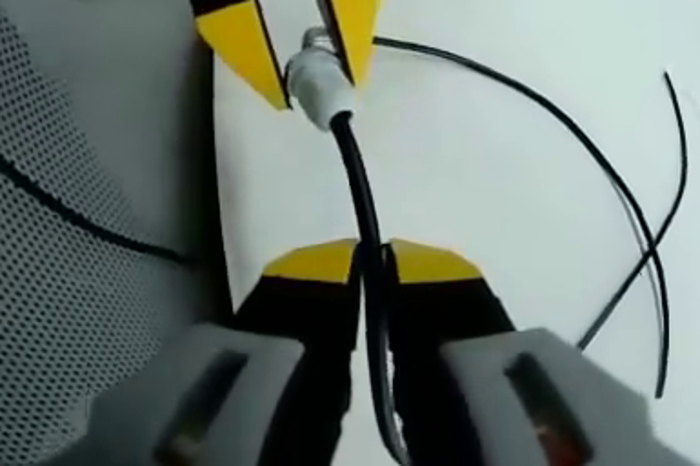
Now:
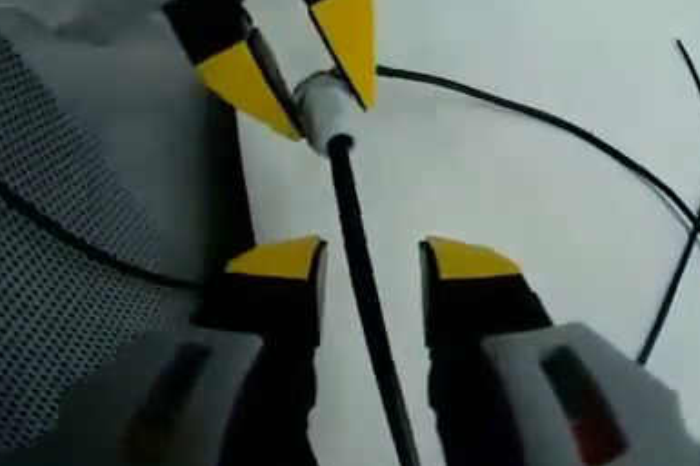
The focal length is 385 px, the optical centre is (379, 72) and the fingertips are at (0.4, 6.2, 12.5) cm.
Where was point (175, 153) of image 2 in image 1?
[150, 116]
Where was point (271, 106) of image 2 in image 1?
[268, 73]
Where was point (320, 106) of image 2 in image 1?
[321, 80]
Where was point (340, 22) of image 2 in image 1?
out of view
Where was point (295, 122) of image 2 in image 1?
[284, 91]
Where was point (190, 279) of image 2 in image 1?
[157, 244]
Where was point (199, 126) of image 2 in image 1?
[177, 90]
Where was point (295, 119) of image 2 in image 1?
[284, 87]
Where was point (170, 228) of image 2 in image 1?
[139, 191]
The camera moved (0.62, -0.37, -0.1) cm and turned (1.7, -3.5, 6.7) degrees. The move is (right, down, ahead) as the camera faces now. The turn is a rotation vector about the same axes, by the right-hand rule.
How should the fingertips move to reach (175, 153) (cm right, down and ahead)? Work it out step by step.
Same point in image 1: (150, 116)
Lens distortion: too large to triangulate
Depth by eye ≈ 21.9 cm
Right of the camera ≈ -13.1 cm
Down from the camera ≈ 5.2 cm
From the fingertips = (right, down, depth) - fingertips = (-13.1, 5.2, 21.9) - (0.4, 6.2, 12.5) = (-13.5, -1.0, 9.4) cm
Between the fingers? no
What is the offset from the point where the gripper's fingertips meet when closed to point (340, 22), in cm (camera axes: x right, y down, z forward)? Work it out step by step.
Same point in image 1: out of view, so can't triangulate
Depth by eye ≈ 13.1 cm
Right of the camera = (x - centre x) × depth / focal length = (340 - 379) × 13.1 / 385 = -1.3 cm
Down from the camera = (y - centre y) × depth / focal length = (22 - 72) × 13.1 / 385 = -1.7 cm
From the fingertips = (right, down, depth) - fingertips = (-1.3, -1.7, 13.1) - (0.4, 6.2, 12.5) = (-1.7, -7.9, 0.6) cm
Between the fingers? no
